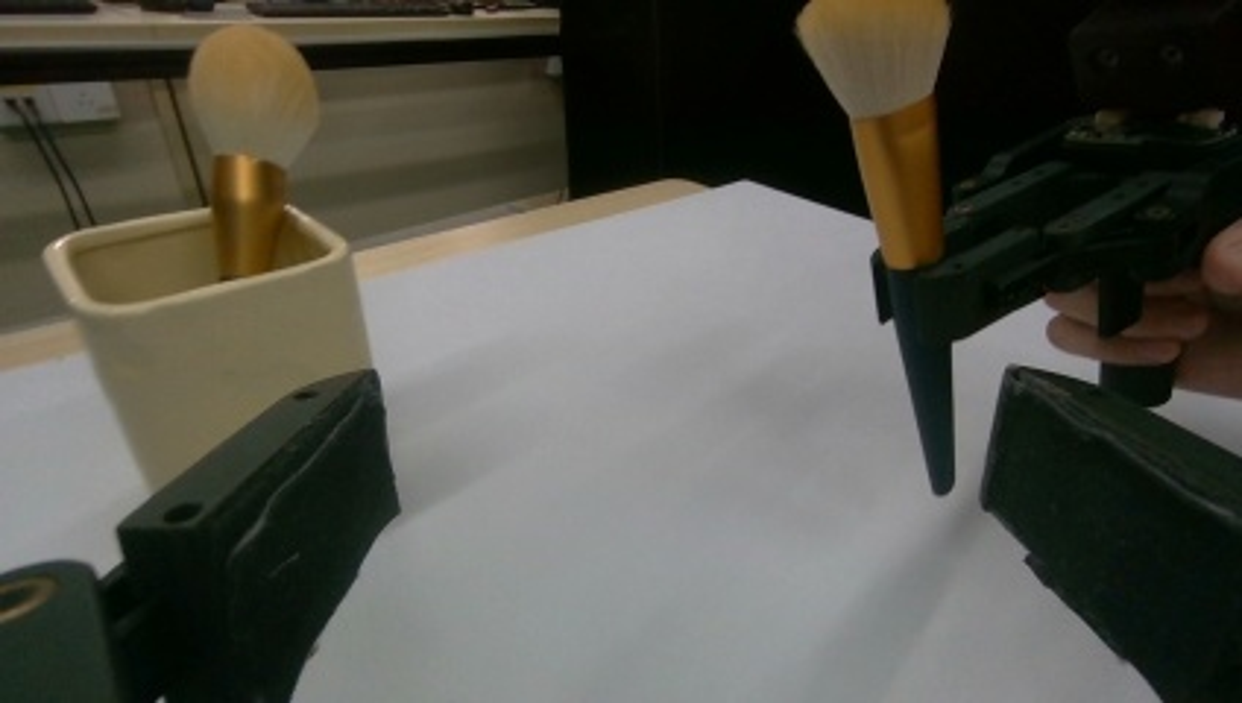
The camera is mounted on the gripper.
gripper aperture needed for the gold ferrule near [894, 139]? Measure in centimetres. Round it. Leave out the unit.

2

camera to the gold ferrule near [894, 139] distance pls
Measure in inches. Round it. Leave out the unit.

6

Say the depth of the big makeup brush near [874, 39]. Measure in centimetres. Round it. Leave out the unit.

15

